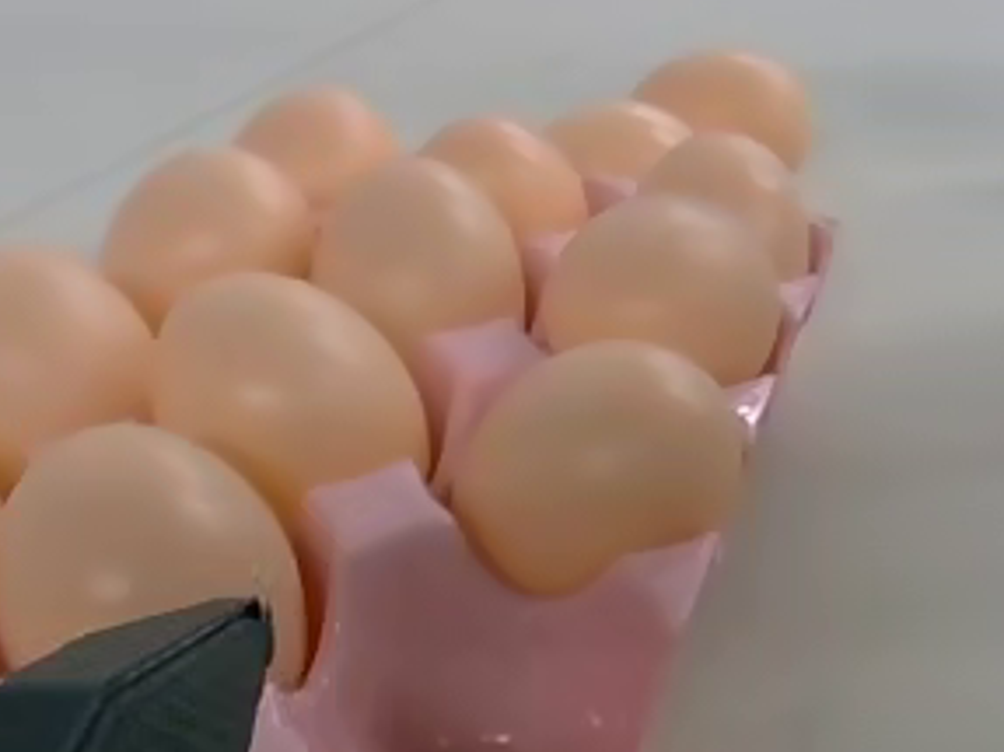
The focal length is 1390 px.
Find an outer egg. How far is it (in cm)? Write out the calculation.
Position in the image: (610, 452)
Edges: (460, 517), (727, 402)
Size in pixels = √((727 - 460)² + (517 - 402)²) = 291 px
Physical size ≈ 3.9 cm
Distance = focal length · physical size / size in pixels = 1390 · 3.9 / 291 = 18.6 cm
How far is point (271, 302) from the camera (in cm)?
18.7
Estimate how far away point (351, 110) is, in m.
0.279
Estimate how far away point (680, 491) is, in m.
0.177
